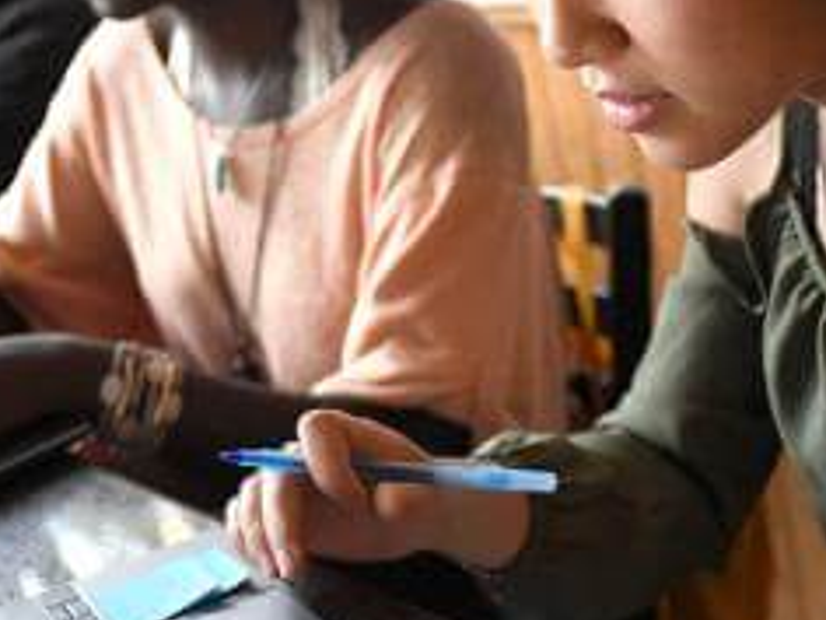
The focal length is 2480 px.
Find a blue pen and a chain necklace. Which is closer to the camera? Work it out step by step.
Blue pen: pixel (414, 471), depth ≈ 104.7 cm
Chain necklace: pixel (222, 173), depth ≈ 158.6 cm
Compare the depths: 104.7 < 158.6
Closer: blue pen
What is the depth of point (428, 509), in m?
1.073
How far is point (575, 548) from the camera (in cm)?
117.1
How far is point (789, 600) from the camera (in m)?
1.768
